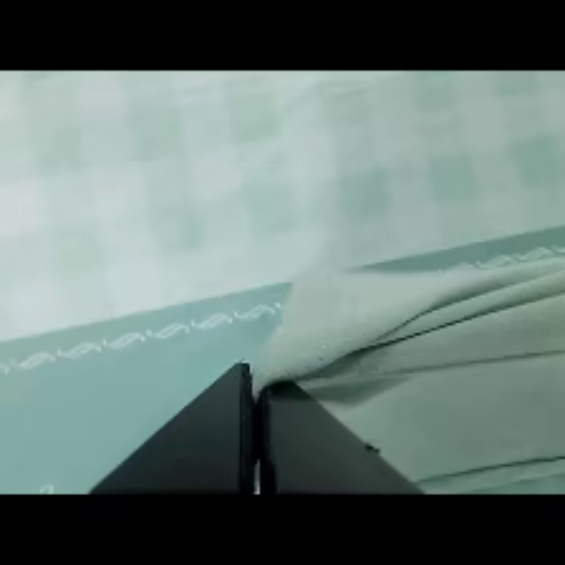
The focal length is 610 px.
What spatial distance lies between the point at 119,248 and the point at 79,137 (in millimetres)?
95

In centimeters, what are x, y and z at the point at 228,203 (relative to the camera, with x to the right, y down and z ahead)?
(-2.8, -7.2, 48.6)

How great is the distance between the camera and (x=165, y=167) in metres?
0.48

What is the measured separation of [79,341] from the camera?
18.38 inches

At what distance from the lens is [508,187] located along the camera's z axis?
50.8cm

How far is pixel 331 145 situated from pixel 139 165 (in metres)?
0.16

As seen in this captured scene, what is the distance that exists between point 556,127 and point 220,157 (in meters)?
0.29

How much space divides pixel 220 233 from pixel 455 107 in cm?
22.6

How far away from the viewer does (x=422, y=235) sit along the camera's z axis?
1.631 feet

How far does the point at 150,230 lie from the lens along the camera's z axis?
0.48m

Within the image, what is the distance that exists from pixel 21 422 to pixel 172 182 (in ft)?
0.72

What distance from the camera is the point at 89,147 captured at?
1.575 ft

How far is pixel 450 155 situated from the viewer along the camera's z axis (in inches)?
19.92

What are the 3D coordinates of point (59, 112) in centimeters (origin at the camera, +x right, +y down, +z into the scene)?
(-16.2, -14.3, 48.0)

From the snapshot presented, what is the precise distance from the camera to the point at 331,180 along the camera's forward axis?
495mm

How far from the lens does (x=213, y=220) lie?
0.48m

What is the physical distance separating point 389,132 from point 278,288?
161 mm

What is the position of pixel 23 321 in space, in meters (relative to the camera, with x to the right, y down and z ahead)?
(-0.184, 0.023, 0.465)
